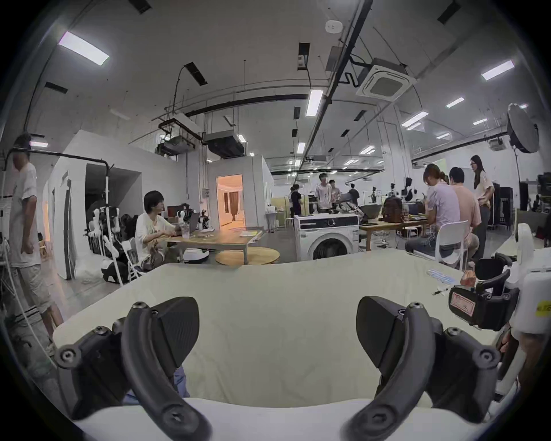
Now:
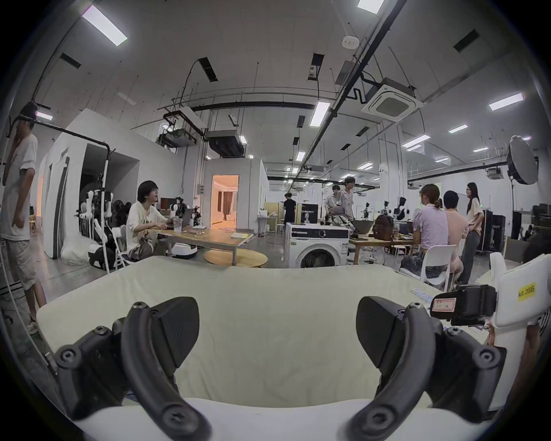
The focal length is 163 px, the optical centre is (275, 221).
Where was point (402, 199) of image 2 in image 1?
[408, 179]
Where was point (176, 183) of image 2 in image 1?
[180, 190]
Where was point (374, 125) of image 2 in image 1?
[371, 107]
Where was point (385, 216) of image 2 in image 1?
[393, 198]
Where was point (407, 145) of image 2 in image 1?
[406, 124]
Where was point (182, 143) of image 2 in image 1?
[182, 150]
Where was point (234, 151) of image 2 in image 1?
[234, 151]
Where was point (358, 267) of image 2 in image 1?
[371, 253]
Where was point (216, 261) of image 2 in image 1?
[229, 262]
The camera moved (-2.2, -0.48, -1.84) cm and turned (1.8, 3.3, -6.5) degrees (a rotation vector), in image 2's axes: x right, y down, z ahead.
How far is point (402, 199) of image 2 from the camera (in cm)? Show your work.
Same point in image 1: (408, 179)
Lens distortion: too large to triangulate
Depth: about 353.9 cm
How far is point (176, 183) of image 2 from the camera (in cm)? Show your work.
Same point in image 1: (180, 190)
Lens distortion: too large to triangulate
Depth: about 533.6 cm
